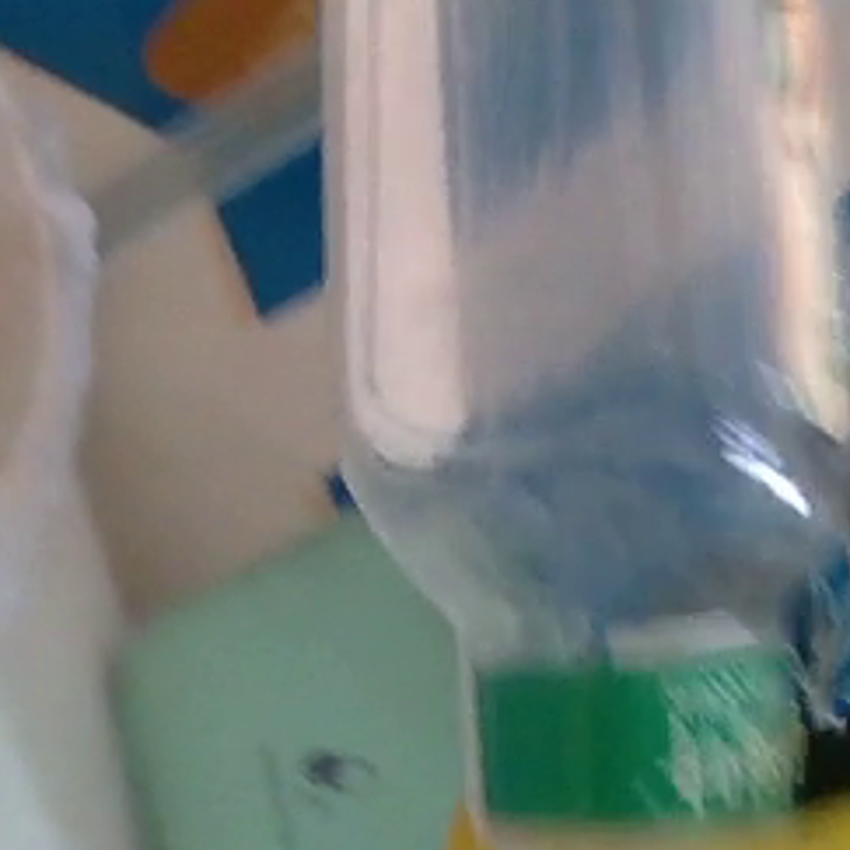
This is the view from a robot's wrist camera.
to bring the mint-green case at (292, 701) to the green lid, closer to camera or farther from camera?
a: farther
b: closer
b
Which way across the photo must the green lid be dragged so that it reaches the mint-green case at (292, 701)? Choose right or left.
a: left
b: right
a
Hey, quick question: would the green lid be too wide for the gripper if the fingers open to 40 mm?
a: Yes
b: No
b
